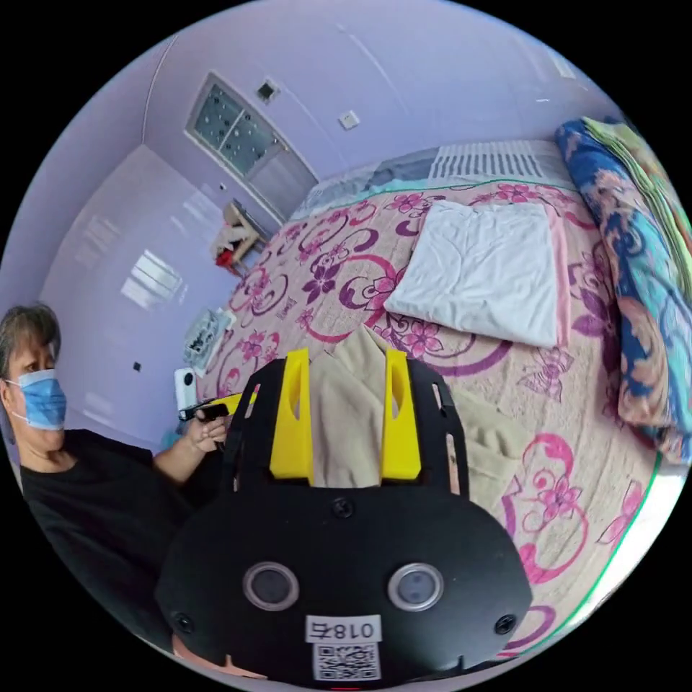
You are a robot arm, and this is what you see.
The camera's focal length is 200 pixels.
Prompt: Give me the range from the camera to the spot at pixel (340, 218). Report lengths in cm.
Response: Somewhere near 60 cm.

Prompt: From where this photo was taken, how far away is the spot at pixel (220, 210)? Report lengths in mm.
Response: Roughly 1596 mm.

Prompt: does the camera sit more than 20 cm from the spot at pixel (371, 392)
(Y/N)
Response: Y

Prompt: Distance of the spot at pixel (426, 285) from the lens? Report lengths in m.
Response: About 0.28 m from the camera.

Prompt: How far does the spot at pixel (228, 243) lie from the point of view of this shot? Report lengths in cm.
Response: 155 cm or so.

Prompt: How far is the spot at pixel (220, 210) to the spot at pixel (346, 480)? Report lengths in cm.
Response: ~251 cm

